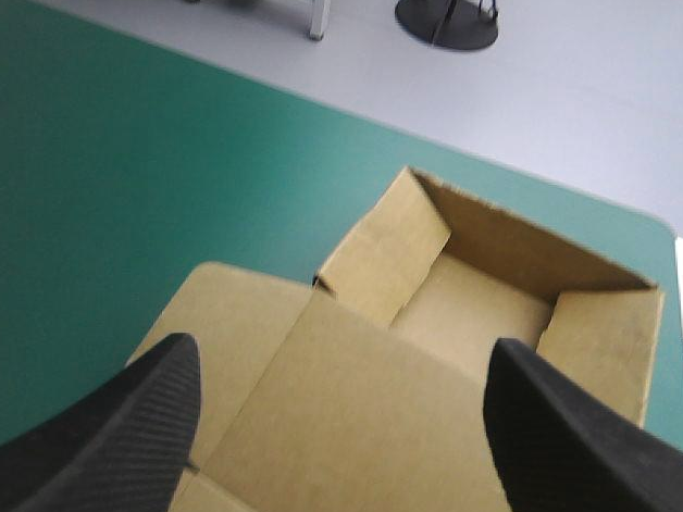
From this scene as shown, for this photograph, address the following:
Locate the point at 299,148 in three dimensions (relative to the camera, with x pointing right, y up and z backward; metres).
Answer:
(-0.056, 0.144, -0.712)

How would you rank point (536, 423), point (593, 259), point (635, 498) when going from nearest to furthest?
point (635, 498)
point (536, 423)
point (593, 259)

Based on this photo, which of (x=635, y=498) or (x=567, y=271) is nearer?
(x=635, y=498)

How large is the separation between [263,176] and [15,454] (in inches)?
24.19

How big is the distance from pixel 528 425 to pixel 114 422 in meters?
0.071

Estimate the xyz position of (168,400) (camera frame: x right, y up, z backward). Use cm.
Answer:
(-3.2, -2.7, -10.2)

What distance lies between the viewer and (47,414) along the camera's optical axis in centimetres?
47.6

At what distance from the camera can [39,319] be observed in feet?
1.718

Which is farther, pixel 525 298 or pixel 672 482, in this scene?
pixel 525 298

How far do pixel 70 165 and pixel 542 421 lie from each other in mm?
661

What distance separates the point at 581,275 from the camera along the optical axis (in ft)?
1.816

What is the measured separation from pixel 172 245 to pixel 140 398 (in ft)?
1.722

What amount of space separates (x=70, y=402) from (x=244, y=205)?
27.5cm

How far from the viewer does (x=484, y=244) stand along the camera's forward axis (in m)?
0.589

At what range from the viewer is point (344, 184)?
27.05 inches

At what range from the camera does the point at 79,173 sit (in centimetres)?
63.1

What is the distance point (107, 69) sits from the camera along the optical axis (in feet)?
2.442

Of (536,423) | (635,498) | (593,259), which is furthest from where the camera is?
(593,259)

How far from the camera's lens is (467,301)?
0.607 metres

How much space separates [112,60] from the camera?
757mm

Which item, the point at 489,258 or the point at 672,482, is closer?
the point at 672,482

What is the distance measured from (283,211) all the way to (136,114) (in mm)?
245

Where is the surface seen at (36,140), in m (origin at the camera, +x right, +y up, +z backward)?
(-0.370, 0.140, -0.650)
